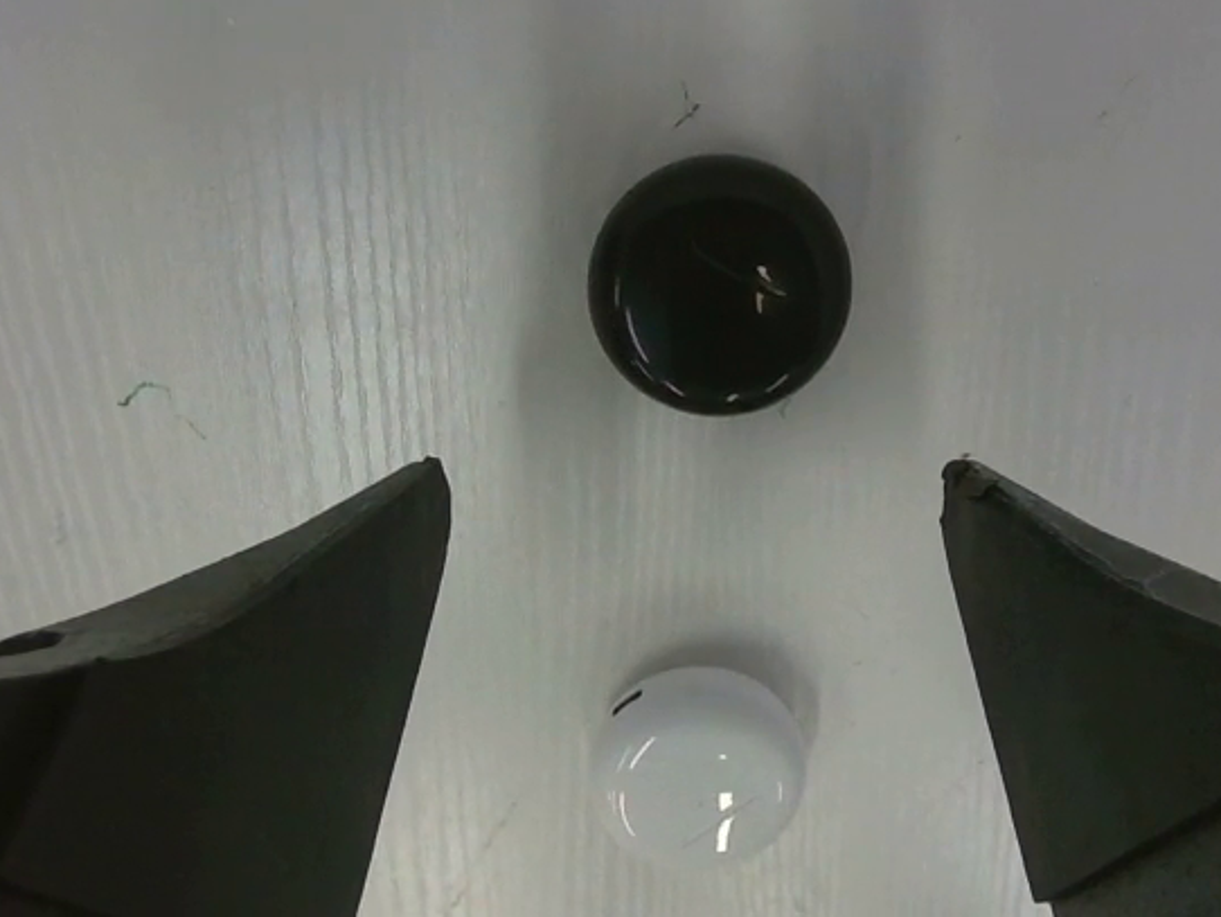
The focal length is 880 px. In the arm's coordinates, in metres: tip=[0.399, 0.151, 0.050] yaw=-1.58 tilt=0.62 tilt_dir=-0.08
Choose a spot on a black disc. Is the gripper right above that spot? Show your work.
Black disc: at (722, 262)
Going straight down, the gripper lands at: (686, 412)
Offset right in the picture ≈ 0.006 m
Offset up in the picture ≈ 0.035 m
Picture right, in the arm's axes = (cos(yaw), sin(yaw)) = (cos(-1.58), sin(-1.58)) = (-0.009, -1.000)
Picture up, in the arm's axes = (-sin(yaw), cos(yaw)) = (1.000, -0.009)
Move = offset right * picture right + offset up * picture up = 0.006 * (-0.009, -1.000) + 0.035 * (1.000, -0.009) = (0.035, -0.006) m
Goal = tip + move = (0.399, 0.151) + (0.035, -0.006) = (0.434, 0.145) m
Distance to move = sqrt(0.035^2 + (-0.006)^2) = 0.036 m
Lined up (within 0.02 m)? 0.036 >= 0.02, so no
